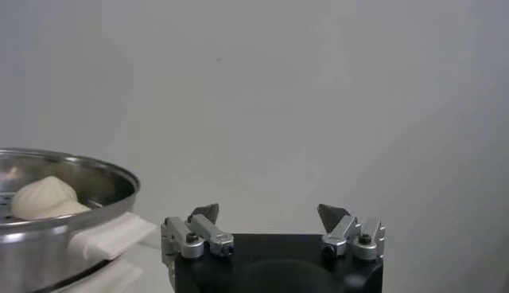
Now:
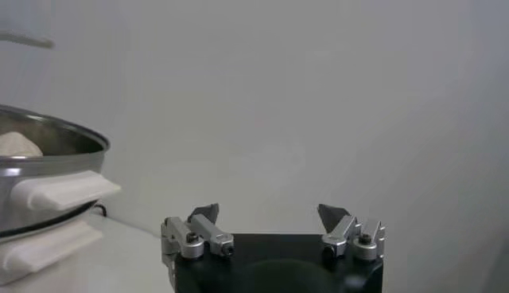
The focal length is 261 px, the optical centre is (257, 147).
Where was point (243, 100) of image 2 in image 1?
[256, 120]
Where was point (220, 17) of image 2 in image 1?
[227, 42]
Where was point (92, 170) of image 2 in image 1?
[129, 211]
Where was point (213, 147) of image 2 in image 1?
[231, 167]
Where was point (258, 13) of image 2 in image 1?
[264, 35]
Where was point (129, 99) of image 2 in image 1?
[146, 127]
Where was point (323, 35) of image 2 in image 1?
[329, 51]
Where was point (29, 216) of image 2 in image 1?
[82, 264]
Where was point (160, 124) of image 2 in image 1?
[178, 149]
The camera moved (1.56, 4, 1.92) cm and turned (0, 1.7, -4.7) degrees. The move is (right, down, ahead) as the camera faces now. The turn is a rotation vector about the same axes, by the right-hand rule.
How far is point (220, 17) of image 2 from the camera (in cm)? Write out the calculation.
In image 1: (227, 42)
Lens distortion: small
Corrected for the turn = (227, 42) rotated by (0, -1.7, 4.7) degrees = (228, 39)
Shift in y = 39 - 17 = 22 px
Pixels from centre = 39 - 147 = -108 px
Depth = (focal length * move down - pixels from centre * move ahead) / shift = (261 * 4 - (-108) * 1.92) / 22 = (1044 - (-207.36)) / 22 = 1251.36 / 22 = 56.9 cm
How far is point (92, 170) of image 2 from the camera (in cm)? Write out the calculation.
In image 1: (129, 211)
Lens distortion: small
Corrected for the turn = (129, 211) rotated by (0, -1.7, 4.7) degrees = (114, 201)
Shift in y = 201 - 170 = 31 px
Pixels from centre = 201 - 147 = 54 px
Depth = (focal length * move down - pixels from centre * move ahead) / shift = (261 * 4 - 54 * 1.92) / 31 = (1044 - 103.68) / 31 = 940.32 / 31 = 30.3 cm
